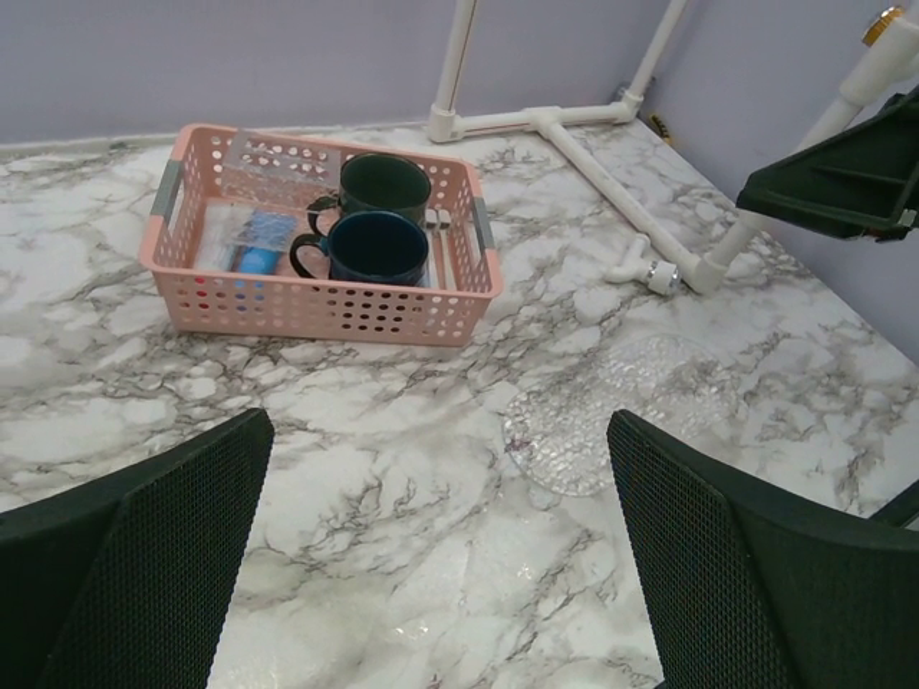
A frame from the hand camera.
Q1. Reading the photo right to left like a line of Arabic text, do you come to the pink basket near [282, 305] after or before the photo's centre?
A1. After.

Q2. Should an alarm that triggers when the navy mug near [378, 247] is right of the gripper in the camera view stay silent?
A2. Yes.

